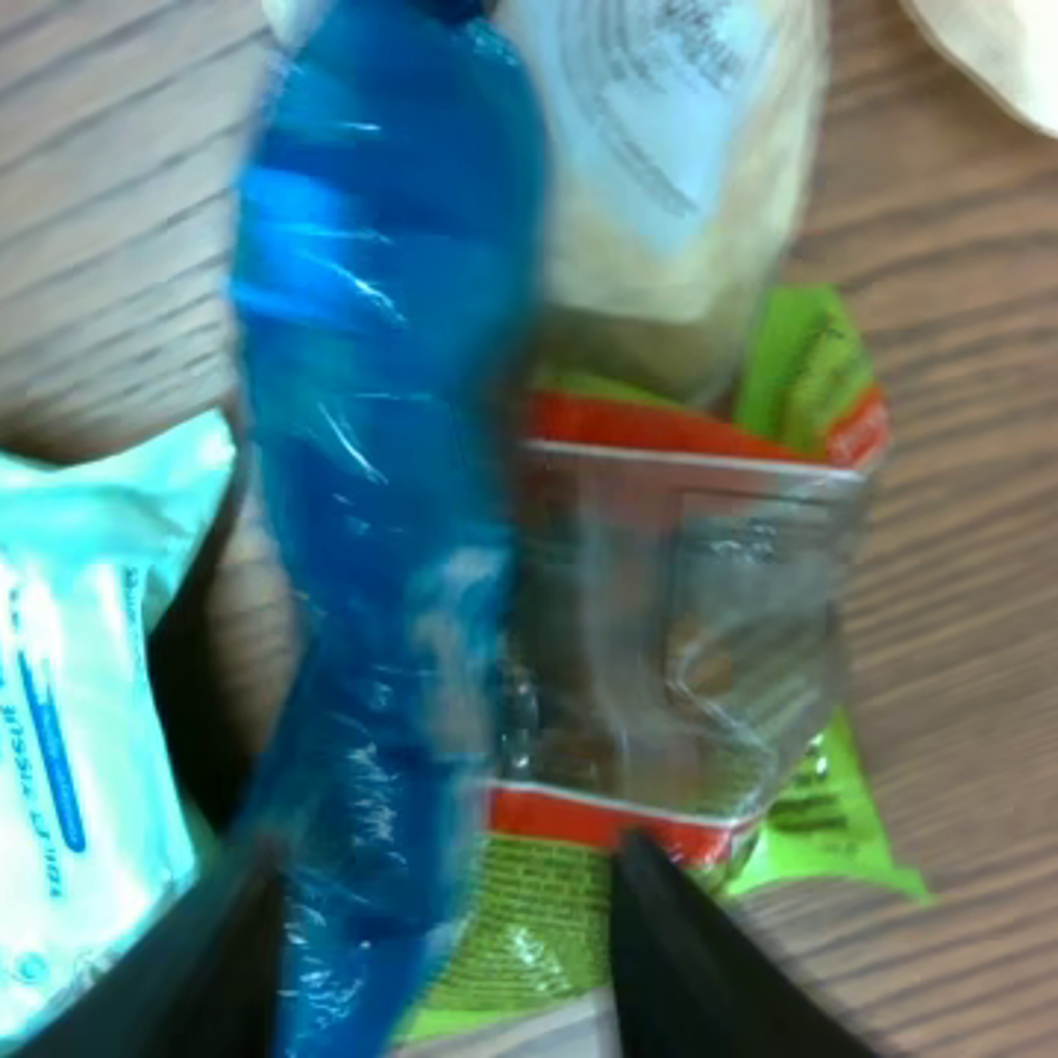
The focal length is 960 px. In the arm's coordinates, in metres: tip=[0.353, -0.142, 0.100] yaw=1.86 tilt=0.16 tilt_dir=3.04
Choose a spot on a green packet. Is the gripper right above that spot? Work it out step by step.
Green packet: pixel (530, 953)
Where the gripper would land: (413, 550)
Gap right in the picture: about 0.020 m
Gap up in the picture: about -0.066 m
Picture right, in the arm's axes = (cos(yaw), sin(yaw)) = (cos(1.86), sin(1.86)) = (-0.285, 0.958)
Picture up, in the arm's axes = (-sin(yaw), cos(yaw)) = (-0.958, -0.285)
Move = gap right * picture right + gap up * picture up = 0.020 * (-0.285, 0.958) + (-0.066) * (-0.958, -0.285) = (0.058, 0.038) m
New position = tip + move = (0.353, -0.142) + (0.058, 0.038) = (0.411, -0.104) m
Length of the move = sqrt(0.058^2 + 0.038^2) = 0.069 m
Lined up (within 0.02 m)? 0.069 >= 0.02, so no
